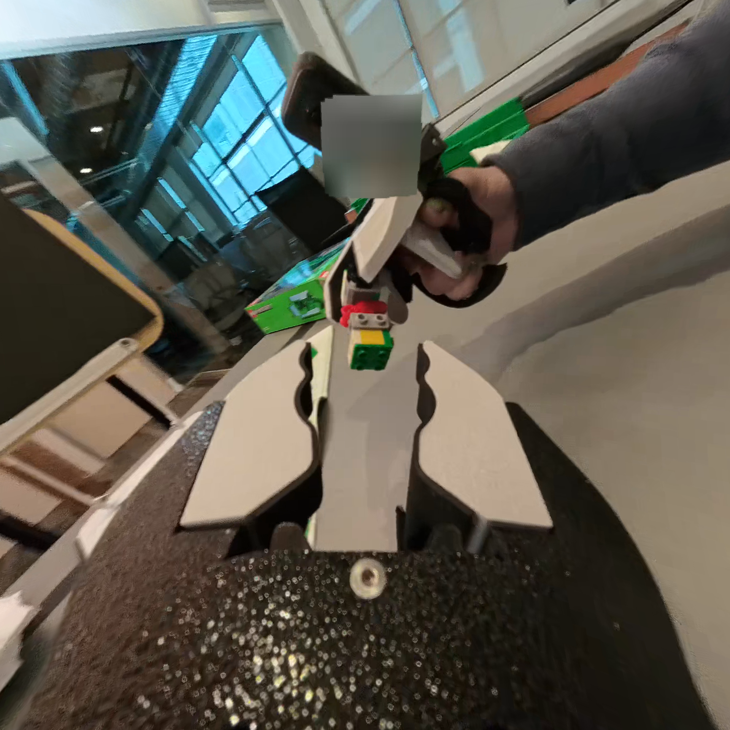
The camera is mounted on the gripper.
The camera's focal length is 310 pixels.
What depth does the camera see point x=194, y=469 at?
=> Looking through the camera, point x=194, y=469 is about 7 cm away.
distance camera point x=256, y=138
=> The camera sees point x=256, y=138 at a depth of 461 cm.
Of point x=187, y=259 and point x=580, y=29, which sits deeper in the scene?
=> Between point x=187, y=259 and point x=580, y=29, the greater distance from the camera belongs to point x=187, y=259.
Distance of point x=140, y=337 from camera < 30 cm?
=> No
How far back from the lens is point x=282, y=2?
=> From the viewpoint of this photo, point x=282, y=2 is 315 cm away.
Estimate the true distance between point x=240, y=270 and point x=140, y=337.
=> Measured in 3D, the distance from point x=240, y=270 to point x=140, y=337 is 373 cm.
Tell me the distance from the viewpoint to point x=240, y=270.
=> Measured from the camera, point x=240, y=270 is 377 cm away.
